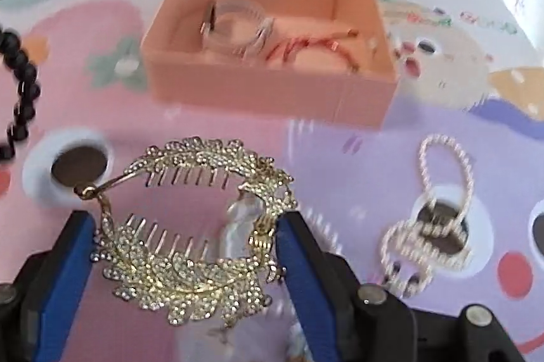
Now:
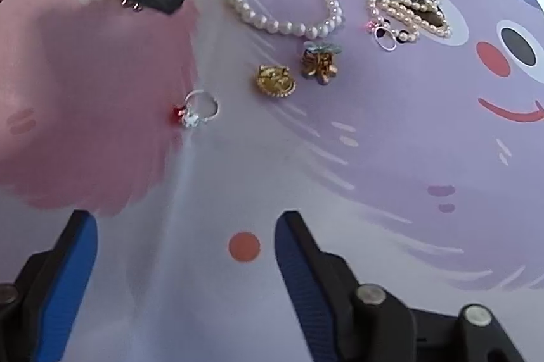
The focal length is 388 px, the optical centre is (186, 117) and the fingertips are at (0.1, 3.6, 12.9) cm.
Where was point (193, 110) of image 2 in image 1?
out of view
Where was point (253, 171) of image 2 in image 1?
out of view
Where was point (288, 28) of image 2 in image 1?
[277, 311]
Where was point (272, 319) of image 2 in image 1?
out of view
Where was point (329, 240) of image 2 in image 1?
out of view
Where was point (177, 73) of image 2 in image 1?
[160, 361]
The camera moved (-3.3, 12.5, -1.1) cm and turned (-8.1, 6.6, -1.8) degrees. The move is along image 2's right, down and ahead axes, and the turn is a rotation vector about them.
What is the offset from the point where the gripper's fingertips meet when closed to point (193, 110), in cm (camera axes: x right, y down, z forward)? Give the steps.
Match in image 1: out of view, so can't triangulate
Depth by eye ≈ 18.1 cm
Right of the camera = (x − centre x) × depth / focal length = (193 − 186) × 18.1 / 388 = 0.3 cm
Down from the camera = (y − centre y) × depth / focal length = (110 − 117) × 18.1 / 388 = -0.3 cm
Offset = (right, down, depth) − fingertips = (0.3, -0.3, 18.1) − (0.1, 3.6, 12.9) = (0.2, -3.9, 5.2) cm
Is that point where the fingertips would close? no
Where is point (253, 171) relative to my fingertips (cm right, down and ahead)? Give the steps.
Match in image 1: out of view, so can't triangulate
Depth by eye ≈ 16.5 cm
Right of the camera = (x − centre x) × depth / focal length = (253 − 186) × 16.5 / 388 = 2.8 cm
Down from the camera = (y − centre y) × depth / focal length = (171 − 117) × 16.5 / 388 = 2.3 cm
Offset = (right, down, depth) − fingertips = (2.8, 2.3, 16.5) − (0.1, 3.6, 12.9) = (2.7, -1.3, 3.6) cm
Is that point where the fingertips would close? no
